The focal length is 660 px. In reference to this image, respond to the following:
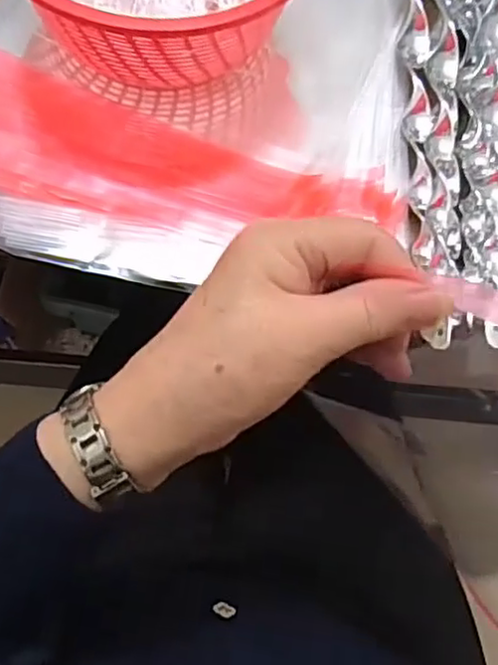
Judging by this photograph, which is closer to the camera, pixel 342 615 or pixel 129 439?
pixel 129 439

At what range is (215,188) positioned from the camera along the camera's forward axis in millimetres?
373

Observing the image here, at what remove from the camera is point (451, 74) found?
0.40 meters

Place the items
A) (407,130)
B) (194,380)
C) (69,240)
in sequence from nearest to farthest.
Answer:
(194,380), (69,240), (407,130)

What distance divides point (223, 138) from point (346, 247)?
0.20 metres

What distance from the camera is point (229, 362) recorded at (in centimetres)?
22.5

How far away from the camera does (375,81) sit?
1.365ft

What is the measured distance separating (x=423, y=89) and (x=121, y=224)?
0.663ft

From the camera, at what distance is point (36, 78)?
389 millimetres

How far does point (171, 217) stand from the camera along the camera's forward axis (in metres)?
0.36

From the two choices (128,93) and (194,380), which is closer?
(194,380)

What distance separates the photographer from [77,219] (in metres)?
0.36

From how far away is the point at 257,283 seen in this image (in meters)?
0.23

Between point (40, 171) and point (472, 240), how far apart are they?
0.24m

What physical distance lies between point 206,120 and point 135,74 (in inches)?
2.43

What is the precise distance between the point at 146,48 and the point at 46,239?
115 mm

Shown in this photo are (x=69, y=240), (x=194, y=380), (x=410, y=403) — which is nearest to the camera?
(x=194, y=380)

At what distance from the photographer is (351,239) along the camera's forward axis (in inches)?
9.58

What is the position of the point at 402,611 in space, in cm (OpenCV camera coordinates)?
(8.8, 16.0, 39.2)

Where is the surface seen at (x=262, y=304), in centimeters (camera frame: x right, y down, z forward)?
(0.5, -1.0, 23.1)

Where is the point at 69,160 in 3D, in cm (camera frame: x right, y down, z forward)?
(-10.4, -9.9, 37.2)

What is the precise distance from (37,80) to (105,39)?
0.07m

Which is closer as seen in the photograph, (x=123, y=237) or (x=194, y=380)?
(x=194, y=380)
